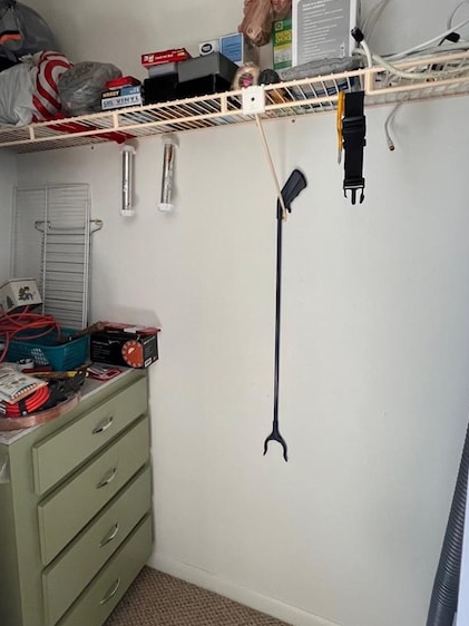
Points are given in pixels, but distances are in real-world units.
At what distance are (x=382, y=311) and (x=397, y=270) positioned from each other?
0.42 ft

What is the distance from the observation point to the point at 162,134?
136 centimetres

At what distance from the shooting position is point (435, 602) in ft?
3.91

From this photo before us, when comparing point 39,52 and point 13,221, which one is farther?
point 13,221

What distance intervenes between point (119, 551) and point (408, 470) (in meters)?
1.02

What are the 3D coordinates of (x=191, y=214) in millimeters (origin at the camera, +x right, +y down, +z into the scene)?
(-158, -355, 1416)

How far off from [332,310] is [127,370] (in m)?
0.74

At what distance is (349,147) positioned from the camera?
3.19ft

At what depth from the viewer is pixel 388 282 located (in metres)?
1.25

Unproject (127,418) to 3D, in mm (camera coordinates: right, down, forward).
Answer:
(-391, 370, 1490)

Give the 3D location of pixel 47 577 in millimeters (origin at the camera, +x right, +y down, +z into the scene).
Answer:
(-529, 732, 1185)

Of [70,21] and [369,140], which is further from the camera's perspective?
[70,21]

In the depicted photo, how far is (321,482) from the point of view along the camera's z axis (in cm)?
146

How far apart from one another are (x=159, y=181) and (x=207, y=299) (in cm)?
46

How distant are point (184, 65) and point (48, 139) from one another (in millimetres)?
564

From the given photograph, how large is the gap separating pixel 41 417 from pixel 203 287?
656 mm

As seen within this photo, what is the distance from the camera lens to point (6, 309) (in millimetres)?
1531

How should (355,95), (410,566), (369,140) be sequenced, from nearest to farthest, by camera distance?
(355,95) → (369,140) → (410,566)

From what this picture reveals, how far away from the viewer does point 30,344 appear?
55.4 inches

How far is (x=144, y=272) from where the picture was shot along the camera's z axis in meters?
1.52

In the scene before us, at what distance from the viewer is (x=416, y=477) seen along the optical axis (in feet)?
4.39

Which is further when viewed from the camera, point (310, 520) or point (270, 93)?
point (310, 520)

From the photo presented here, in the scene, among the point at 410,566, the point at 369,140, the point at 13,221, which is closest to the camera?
the point at 369,140
